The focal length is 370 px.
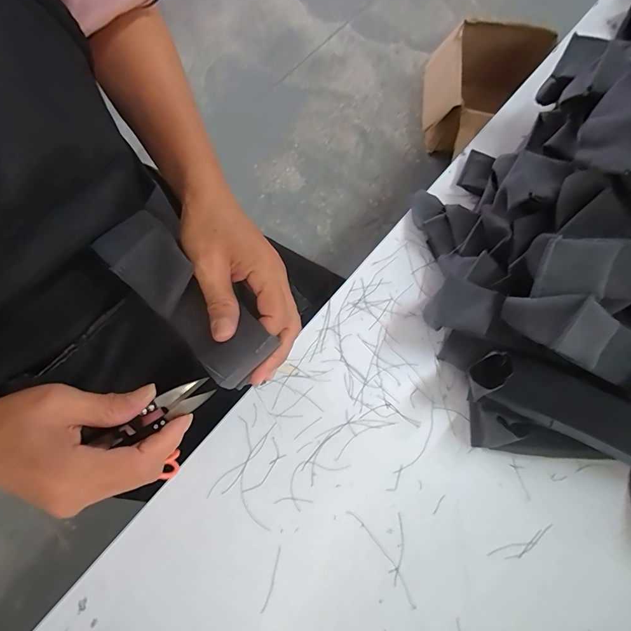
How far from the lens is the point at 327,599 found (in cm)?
29.9

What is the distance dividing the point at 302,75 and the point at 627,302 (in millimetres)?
1711

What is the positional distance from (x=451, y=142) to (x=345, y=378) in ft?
4.139

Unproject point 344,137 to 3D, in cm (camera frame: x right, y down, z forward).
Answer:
(10.9, -69.3, 149.5)

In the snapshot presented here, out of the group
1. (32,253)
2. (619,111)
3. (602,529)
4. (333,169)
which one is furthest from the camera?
(333,169)

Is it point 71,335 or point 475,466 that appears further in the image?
point 475,466

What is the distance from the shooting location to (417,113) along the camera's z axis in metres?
1.519

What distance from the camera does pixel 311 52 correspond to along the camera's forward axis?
175.5 centimetres

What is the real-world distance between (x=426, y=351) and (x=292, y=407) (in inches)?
5.60

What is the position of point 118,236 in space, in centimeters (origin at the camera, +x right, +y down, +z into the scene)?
(-13.7, -5.4, 25.6)

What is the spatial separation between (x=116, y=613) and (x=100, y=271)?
278 mm

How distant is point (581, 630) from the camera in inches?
11.97

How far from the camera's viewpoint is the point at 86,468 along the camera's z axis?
18.3 cm

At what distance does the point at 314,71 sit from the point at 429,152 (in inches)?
25.21

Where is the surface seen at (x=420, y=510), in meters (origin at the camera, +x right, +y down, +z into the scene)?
(0.093, 0.173, 0.322)

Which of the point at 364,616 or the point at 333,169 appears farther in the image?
the point at 333,169

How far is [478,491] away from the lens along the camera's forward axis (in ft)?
1.089

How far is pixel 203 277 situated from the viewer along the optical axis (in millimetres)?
234

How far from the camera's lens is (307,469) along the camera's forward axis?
327 mm

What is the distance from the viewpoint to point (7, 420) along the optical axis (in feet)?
0.617

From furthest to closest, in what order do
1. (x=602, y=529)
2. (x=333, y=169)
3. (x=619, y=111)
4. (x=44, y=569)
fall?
1. (x=333, y=169)
2. (x=44, y=569)
3. (x=602, y=529)
4. (x=619, y=111)

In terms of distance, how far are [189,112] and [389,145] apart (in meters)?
1.389

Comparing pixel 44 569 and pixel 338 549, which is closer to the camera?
pixel 338 549
